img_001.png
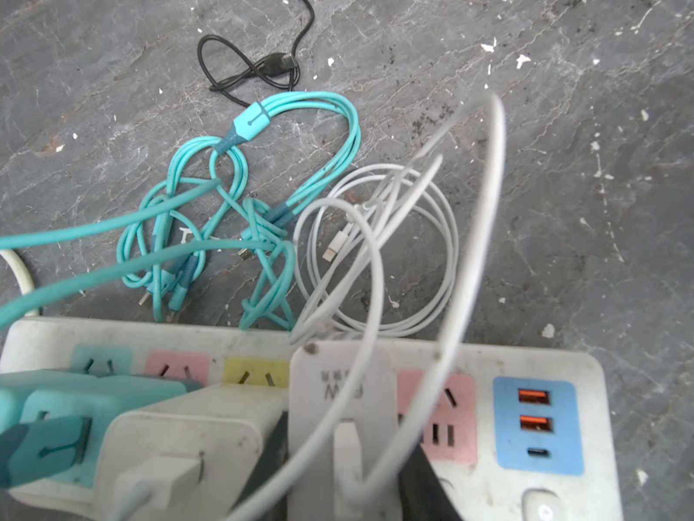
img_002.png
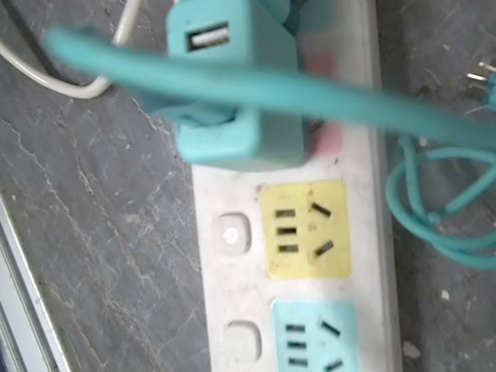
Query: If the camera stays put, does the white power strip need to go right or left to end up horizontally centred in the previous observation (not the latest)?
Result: left
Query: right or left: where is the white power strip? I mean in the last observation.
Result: right
